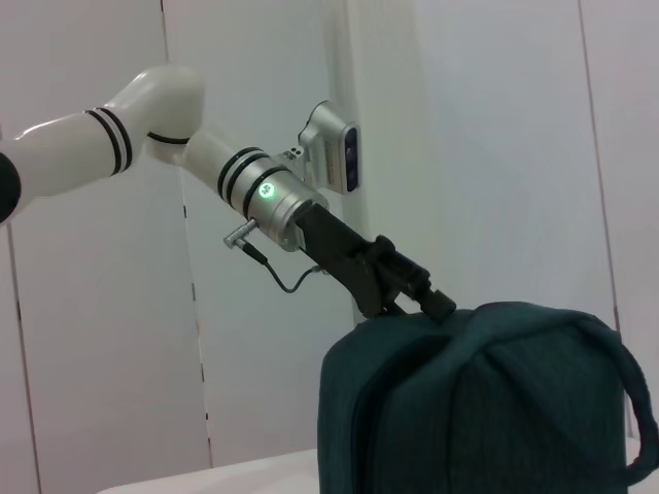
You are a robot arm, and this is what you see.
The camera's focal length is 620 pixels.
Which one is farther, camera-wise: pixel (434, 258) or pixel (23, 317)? pixel (23, 317)
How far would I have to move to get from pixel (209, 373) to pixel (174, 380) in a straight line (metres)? about 0.08 m
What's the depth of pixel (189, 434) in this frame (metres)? about 1.44 m
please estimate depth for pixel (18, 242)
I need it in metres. about 1.37 m
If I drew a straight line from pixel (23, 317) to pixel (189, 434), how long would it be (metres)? about 0.45 m
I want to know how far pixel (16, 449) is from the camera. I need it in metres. about 1.38 m
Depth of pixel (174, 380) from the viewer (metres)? about 1.43 m
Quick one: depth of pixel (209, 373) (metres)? about 1.43 m
